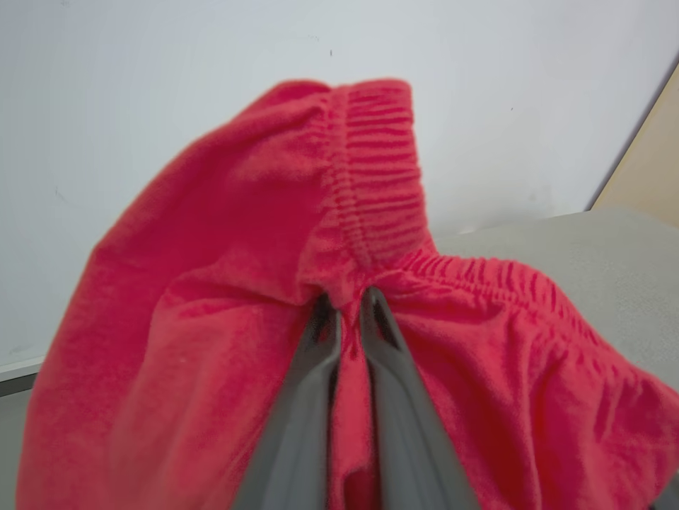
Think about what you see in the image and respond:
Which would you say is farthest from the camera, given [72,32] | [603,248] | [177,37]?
[603,248]

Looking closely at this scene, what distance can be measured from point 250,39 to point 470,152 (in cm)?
61.0

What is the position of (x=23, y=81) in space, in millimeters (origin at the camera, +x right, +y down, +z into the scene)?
(-379, -208, 409)

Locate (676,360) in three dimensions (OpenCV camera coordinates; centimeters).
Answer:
(45.9, 14.3, 44.2)

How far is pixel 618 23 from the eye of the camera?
0.90m

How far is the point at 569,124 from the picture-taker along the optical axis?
1.05m

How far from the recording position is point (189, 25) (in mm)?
468

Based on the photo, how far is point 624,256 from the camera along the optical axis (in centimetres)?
66.4

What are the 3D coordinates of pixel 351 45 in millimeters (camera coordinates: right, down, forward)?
(21, -355, 596)

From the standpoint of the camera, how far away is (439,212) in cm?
96.5

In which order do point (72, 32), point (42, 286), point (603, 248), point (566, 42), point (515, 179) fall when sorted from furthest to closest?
point (515, 179), point (566, 42), point (603, 248), point (42, 286), point (72, 32)

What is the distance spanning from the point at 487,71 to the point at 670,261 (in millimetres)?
544

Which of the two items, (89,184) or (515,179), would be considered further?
(515,179)

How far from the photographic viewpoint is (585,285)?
0.57 metres

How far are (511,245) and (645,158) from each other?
0.97 meters

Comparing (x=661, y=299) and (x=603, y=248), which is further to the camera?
(x=603, y=248)

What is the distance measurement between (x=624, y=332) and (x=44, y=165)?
838 mm

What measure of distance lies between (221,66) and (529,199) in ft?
3.49

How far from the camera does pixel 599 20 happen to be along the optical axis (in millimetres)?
855

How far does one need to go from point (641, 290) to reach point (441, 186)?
487mm

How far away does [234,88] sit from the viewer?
1.769 ft

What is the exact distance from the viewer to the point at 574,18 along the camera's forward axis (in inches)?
32.11

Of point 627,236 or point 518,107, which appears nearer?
point 627,236
